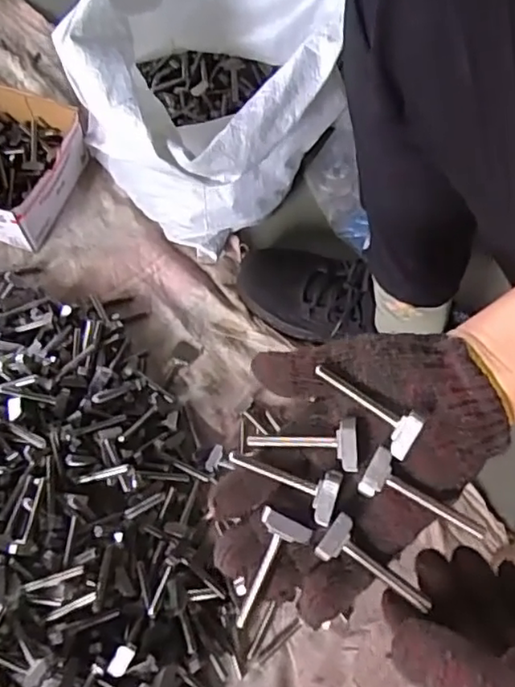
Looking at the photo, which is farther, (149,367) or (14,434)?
(149,367)

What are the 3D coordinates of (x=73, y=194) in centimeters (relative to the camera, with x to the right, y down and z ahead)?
(-20.9, -16.9, 68.4)

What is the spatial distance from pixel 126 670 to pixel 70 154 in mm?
491

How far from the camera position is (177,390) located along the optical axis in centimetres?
62.6

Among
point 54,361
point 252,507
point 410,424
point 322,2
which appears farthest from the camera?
point 54,361

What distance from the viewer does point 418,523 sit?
32.3 centimetres

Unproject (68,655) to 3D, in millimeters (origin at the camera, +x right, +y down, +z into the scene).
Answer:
(-148, 241, 512)

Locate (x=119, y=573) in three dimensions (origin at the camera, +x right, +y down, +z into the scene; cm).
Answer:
(-11.7, 19.1, 54.4)

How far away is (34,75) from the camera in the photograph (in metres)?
0.759

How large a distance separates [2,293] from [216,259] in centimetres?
22.4

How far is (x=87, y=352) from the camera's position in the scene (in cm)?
59.1

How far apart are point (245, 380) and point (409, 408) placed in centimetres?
32.4

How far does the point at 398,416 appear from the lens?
31.6cm

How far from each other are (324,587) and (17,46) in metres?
0.768

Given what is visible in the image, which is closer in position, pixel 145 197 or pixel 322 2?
pixel 322 2

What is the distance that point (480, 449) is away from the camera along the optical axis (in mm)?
317

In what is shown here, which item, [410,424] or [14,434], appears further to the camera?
[14,434]

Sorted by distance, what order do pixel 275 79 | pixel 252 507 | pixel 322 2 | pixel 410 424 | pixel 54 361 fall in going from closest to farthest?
1. pixel 410 424
2. pixel 252 507
3. pixel 275 79
4. pixel 322 2
5. pixel 54 361

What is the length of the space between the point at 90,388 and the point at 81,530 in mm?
125

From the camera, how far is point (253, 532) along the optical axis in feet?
1.114

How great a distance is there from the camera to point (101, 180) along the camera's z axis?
0.705 m

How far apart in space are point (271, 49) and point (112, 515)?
1.524ft

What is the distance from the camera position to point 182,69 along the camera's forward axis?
684 mm
